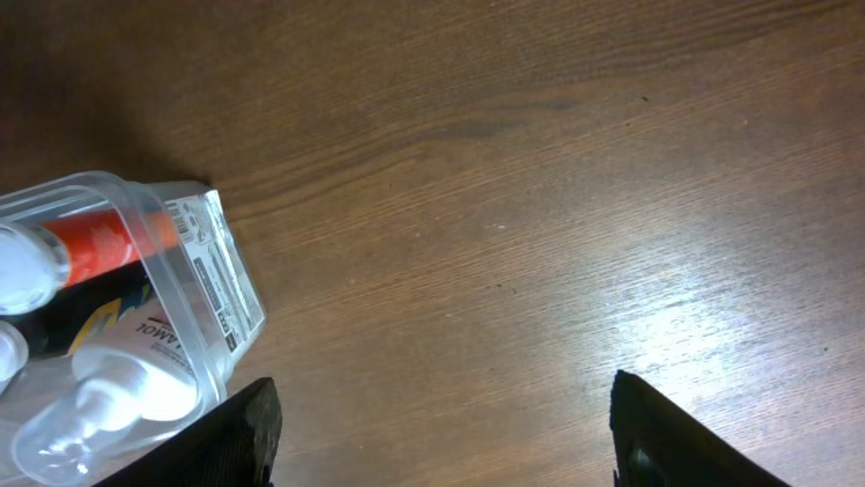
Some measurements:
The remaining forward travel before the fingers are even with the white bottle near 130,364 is 9.2 centimeters.
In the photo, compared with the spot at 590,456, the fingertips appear higher.
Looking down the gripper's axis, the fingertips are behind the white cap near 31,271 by 6.4 centimeters.
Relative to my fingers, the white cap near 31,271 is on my left.
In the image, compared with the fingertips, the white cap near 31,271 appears higher.
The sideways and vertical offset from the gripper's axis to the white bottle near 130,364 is 14.3 centimeters to the left and 6.9 centimeters down.
